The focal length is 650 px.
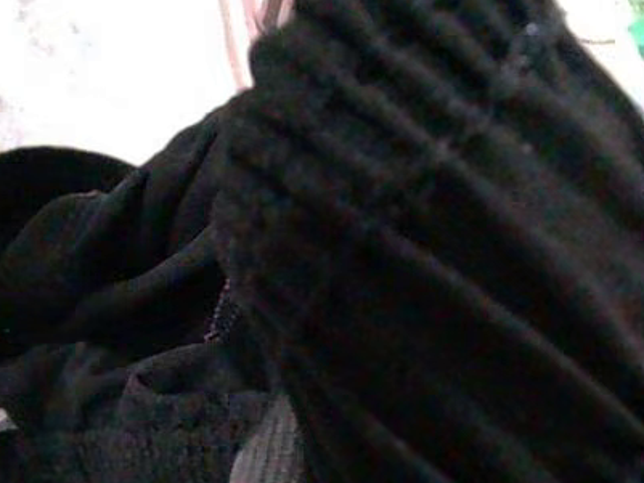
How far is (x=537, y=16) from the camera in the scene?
0.062 meters

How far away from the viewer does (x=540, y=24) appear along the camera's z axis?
6.2 centimetres

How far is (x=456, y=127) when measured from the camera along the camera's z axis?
59 mm

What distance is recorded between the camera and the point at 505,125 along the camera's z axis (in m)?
0.060

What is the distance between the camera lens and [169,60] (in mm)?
825

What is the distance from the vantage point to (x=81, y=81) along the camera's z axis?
77.2 centimetres

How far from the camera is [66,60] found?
2.517 ft

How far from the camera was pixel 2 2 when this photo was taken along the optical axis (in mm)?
743

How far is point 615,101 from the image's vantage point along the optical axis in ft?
0.212

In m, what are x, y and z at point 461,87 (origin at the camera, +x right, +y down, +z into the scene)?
(0.013, -0.014, 0.060)

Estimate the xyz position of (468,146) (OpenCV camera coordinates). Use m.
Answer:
(0.013, -0.009, 0.059)
